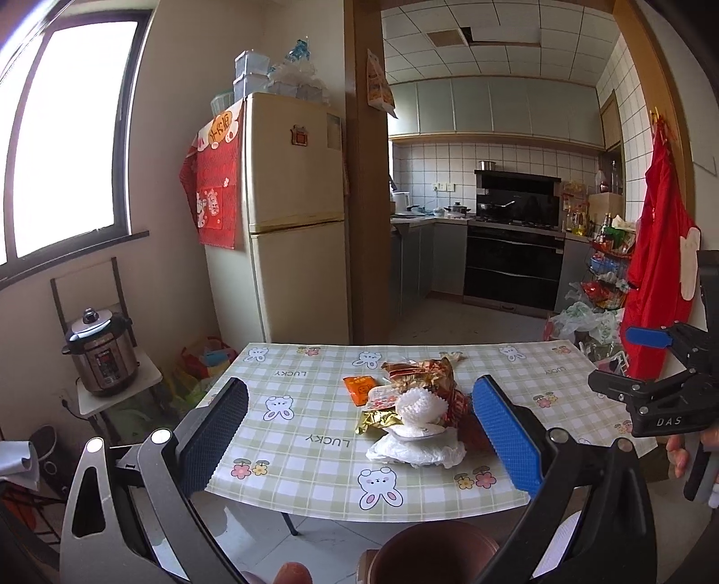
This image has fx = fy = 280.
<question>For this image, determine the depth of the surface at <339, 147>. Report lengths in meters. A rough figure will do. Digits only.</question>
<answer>1.07</answer>
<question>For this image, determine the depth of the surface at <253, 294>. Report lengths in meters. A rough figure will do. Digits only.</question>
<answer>0.97</answer>
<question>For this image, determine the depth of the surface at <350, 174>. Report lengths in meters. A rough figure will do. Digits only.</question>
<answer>1.17</answer>
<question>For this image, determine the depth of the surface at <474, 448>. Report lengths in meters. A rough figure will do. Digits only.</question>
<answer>0.43</answer>
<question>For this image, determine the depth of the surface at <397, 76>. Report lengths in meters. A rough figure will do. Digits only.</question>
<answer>2.13</answer>
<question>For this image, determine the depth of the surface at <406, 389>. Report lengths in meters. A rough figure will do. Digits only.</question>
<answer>0.52</answer>
